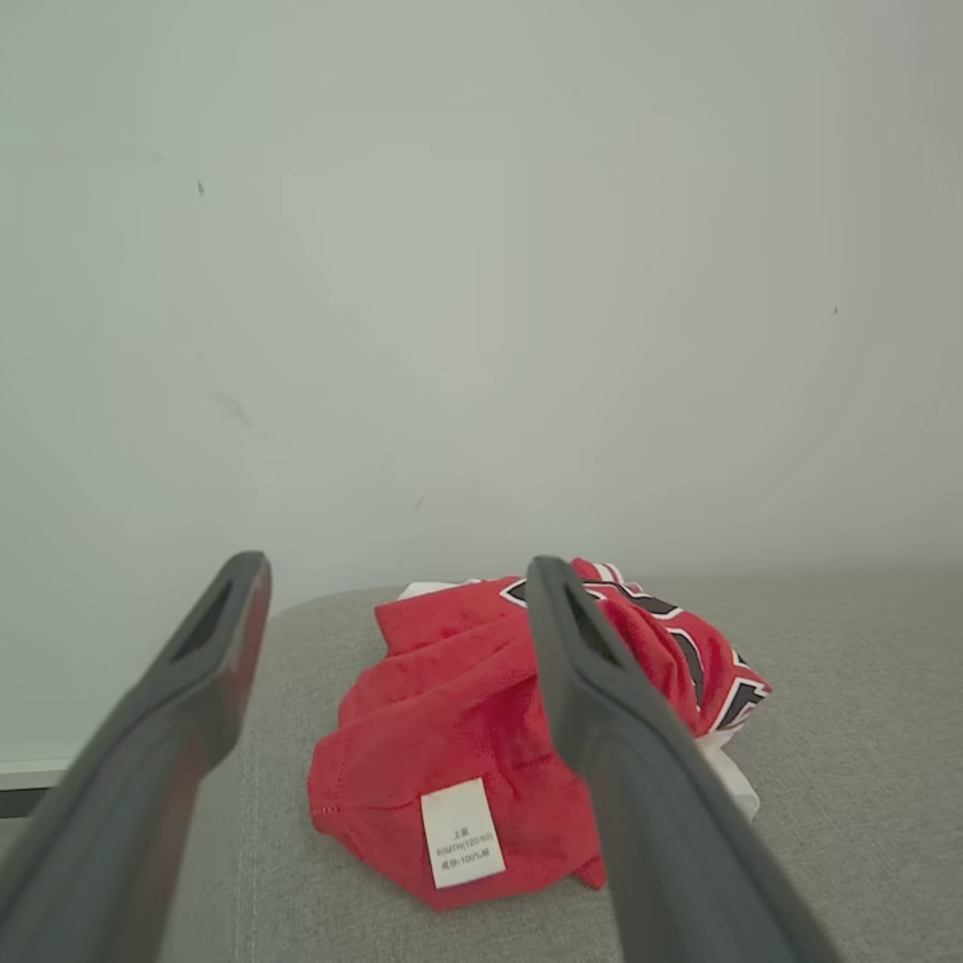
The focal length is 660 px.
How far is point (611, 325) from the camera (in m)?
0.553
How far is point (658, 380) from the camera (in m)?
0.581
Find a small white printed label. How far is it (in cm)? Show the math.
Position in the image: (466, 853)
Edge pixels: (427, 842), (492, 824)
Apparent size = √((492 − 427)² + (842 − 824)²) = 67 px
Real size ≈ 2.5 cm
Depth = focal length × real size ÷ apparent size = 660 × 2.5 ÷ 67 = 24.6 cm
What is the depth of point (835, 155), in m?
0.515
